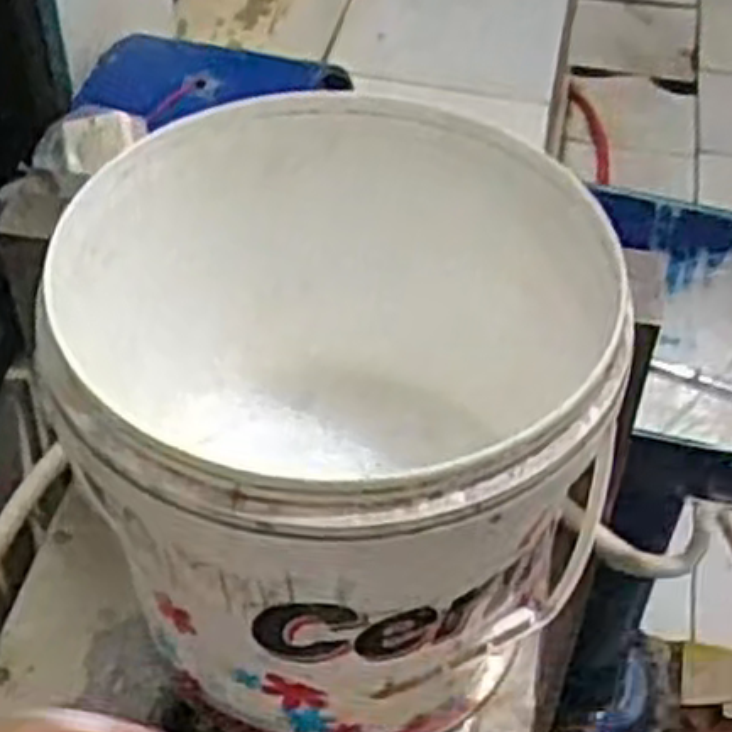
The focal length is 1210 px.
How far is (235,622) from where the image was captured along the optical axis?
25.36 inches

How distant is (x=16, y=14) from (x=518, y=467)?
0.60 metres

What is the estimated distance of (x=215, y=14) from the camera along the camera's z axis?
1757 millimetres

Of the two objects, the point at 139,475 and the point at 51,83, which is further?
the point at 51,83

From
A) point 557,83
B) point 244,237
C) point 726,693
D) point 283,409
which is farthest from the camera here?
point 557,83

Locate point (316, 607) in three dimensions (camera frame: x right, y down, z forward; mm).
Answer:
(-25, 124, 618)

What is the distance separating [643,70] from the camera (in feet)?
8.66

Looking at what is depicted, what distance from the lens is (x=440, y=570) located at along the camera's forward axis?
60.1 cm

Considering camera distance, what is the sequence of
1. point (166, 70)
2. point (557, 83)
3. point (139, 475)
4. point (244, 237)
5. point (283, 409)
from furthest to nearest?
1. point (557, 83)
2. point (166, 70)
3. point (283, 409)
4. point (244, 237)
5. point (139, 475)

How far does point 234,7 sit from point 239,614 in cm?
133.3

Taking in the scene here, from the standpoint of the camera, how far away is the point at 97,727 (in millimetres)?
491

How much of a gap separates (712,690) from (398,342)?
863mm

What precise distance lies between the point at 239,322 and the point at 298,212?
93 mm

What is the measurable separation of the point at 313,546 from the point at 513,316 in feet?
1.17

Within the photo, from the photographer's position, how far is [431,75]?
2.16 metres

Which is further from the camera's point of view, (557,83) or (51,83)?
(557,83)

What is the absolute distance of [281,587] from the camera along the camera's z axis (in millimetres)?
604

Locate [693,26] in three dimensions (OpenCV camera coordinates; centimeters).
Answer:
(75.4, -78.1, 278.5)

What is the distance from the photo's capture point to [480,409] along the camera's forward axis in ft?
2.94

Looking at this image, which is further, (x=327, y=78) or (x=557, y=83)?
(x=557, y=83)

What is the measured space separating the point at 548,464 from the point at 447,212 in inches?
10.86

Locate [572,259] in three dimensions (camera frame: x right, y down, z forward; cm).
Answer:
(14.5, -7.5, 84.7)

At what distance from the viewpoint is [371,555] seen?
56.6 cm
